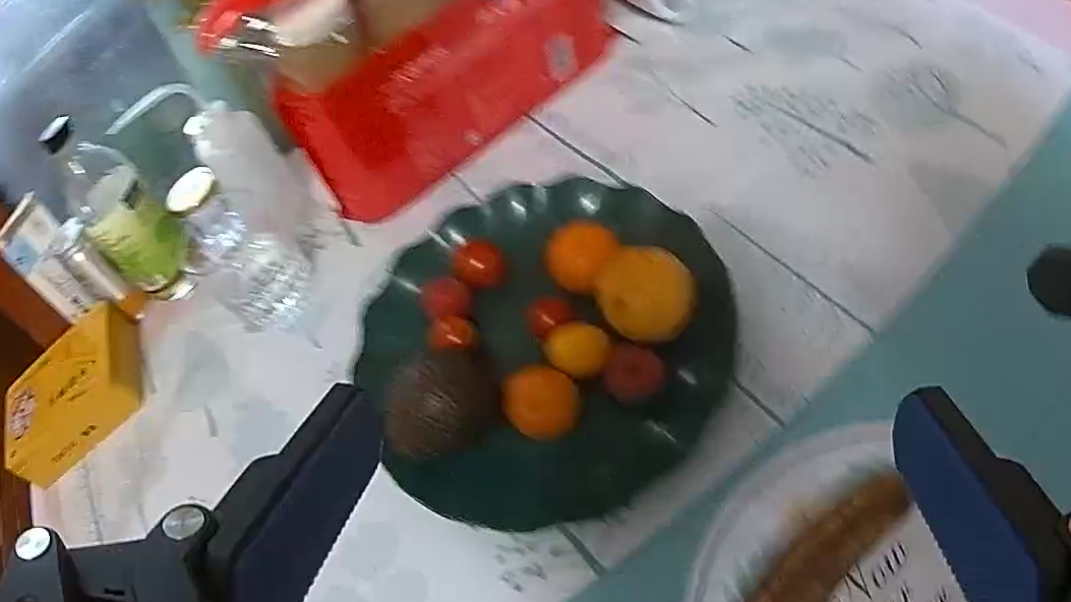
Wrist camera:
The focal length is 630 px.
(1) Printing this photo line by line beginning at the top, would the small red fruit at pixel 478,263 start printing earlier than the red pack at pixel 507,43? Return JSON.
Solution: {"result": "no"}
(2) Viewing this photo on a small screen that starts at the top and scrolls down, which of the red pack at pixel 507,43 or the small red fruit at pixel 478,263 comes into view last? Return JSON.
Solution: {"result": "the small red fruit"}
(3) Shove the small red fruit at pixel 478,263 toward the large yellow fruit at pixel 642,291: does it go right or left in this picture? Return JSON.
Solution: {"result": "right"}
